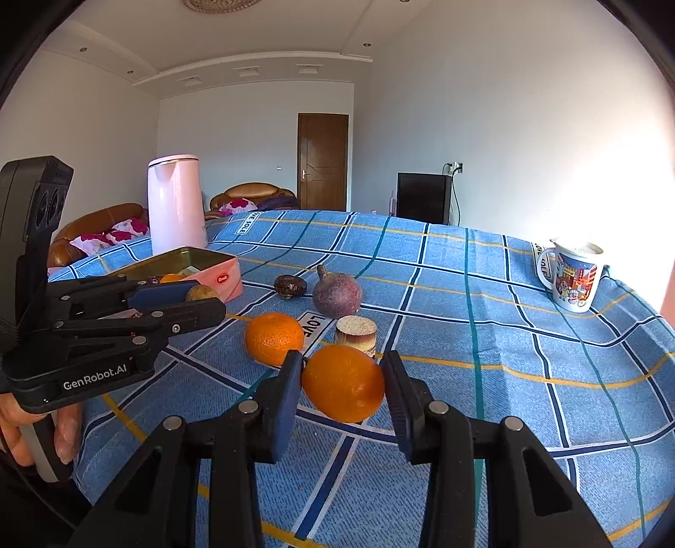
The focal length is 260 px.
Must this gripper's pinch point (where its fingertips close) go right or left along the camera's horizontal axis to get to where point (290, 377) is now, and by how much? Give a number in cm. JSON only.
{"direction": "left", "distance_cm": 2.0}

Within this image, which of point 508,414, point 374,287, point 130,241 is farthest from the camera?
point 130,241

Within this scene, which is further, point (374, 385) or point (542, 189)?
point (542, 189)

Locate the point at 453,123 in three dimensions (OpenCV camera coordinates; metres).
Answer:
(0.812, -1.204, 1.451)

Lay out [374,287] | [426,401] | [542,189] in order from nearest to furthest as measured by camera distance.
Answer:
[426,401] → [374,287] → [542,189]

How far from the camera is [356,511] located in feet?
0.302

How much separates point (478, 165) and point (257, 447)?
175.6 centimetres

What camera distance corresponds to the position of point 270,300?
295 mm

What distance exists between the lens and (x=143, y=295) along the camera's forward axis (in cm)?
13.6

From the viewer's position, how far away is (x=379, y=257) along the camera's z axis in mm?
430

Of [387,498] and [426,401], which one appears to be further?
[387,498]

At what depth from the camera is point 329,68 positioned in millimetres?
2952

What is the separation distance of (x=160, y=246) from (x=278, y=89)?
4460 millimetres

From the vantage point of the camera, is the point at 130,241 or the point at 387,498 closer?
the point at 387,498

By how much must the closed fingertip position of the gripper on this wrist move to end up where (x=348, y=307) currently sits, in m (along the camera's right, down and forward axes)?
(0.006, -0.020, 0.117)

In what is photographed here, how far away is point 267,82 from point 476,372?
193.76 inches

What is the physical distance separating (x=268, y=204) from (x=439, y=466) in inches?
149.68

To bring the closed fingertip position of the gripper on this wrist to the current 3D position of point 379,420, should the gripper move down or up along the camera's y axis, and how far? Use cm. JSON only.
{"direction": "down", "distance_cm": 4.6}

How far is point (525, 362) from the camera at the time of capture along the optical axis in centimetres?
18.4

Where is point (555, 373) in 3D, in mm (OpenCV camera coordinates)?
(198, 76, 168)

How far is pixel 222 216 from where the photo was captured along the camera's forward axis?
3202 millimetres

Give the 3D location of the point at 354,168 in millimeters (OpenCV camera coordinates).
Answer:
(233, -2069, 4067)

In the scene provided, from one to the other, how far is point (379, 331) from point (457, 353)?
0.249 ft

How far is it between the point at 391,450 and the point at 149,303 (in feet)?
0.589

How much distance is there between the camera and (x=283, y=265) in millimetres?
401

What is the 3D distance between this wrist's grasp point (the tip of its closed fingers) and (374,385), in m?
0.031

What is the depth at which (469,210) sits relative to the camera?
4.897 feet
